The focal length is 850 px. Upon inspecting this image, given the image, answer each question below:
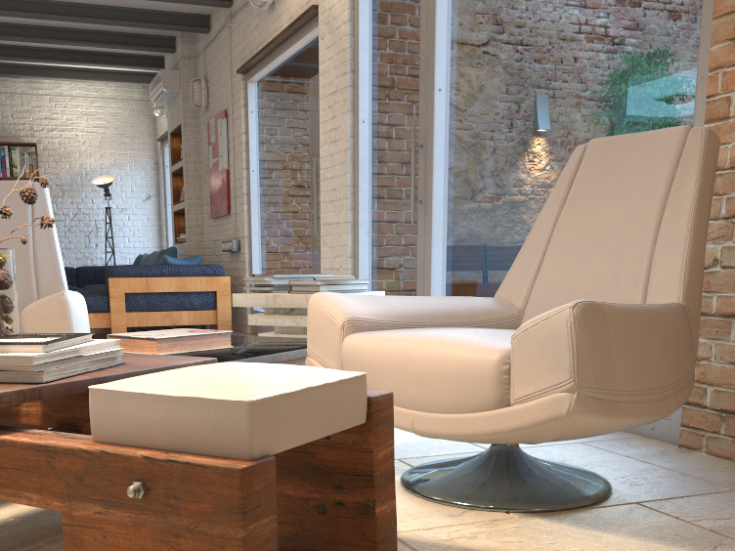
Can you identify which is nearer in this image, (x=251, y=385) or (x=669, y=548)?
(x=251, y=385)

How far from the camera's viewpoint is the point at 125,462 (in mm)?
1364

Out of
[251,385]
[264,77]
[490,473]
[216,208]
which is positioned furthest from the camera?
[216,208]

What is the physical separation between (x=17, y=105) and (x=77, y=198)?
1328 millimetres

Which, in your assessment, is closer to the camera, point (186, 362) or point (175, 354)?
point (186, 362)

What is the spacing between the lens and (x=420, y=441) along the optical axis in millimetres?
2985

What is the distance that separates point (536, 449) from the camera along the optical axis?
2.84 m

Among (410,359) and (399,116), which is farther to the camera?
(399,116)

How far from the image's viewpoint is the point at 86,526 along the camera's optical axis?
1.41m

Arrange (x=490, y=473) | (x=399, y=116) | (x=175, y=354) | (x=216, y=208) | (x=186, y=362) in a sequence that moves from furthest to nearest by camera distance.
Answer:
(x=216, y=208) > (x=399, y=116) > (x=175, y=354) > (x=490, y=473) > (x=186, y=362)

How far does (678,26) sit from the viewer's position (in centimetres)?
313

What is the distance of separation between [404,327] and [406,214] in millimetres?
2570

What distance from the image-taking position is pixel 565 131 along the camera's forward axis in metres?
3.69

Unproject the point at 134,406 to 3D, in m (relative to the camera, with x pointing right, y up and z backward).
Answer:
(-0.39, -0.22, -1.41)

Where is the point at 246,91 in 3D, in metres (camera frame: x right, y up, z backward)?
(-1.07, 1.59, -7.93)

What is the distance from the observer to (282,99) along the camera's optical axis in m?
7.17

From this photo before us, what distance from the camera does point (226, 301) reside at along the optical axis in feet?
25.3

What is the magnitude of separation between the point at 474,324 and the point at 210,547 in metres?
1.51

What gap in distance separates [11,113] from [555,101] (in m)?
9.44

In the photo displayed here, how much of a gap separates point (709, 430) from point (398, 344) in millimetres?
1203

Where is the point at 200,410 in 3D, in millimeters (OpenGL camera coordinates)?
(-268, -214, -1348)

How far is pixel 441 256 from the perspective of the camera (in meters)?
4.65

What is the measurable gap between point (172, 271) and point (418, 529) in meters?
5.93
